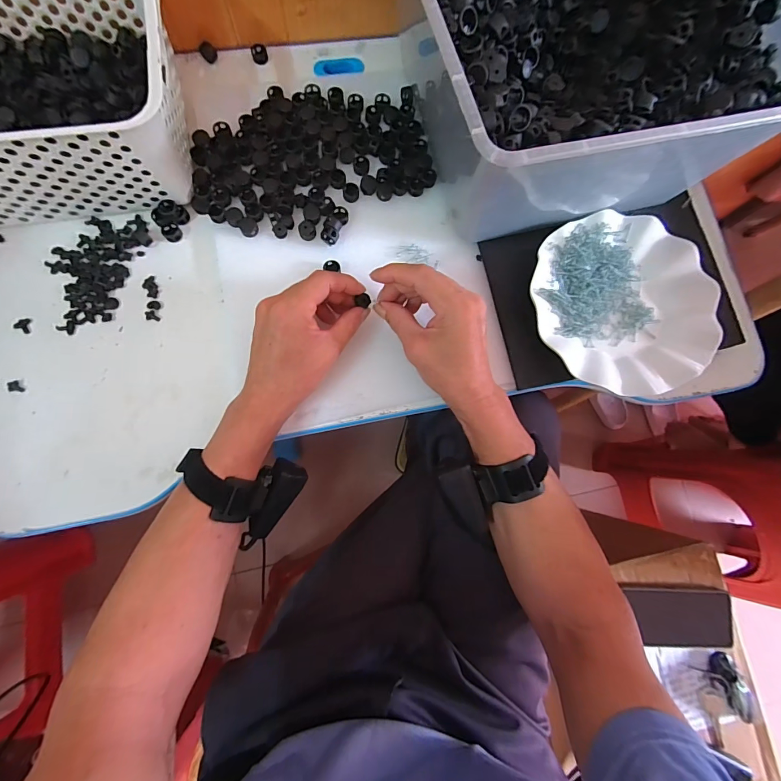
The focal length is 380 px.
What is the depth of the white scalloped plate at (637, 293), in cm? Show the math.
Edge pixels: (529, 294), (721, 294)
Real span ≈ 18.9 cm
Span in the image = 721 - 529 = 192 px
Depth = focal length · real span / span in the image = 380 · 18.9 / 192 = 37.4 cm
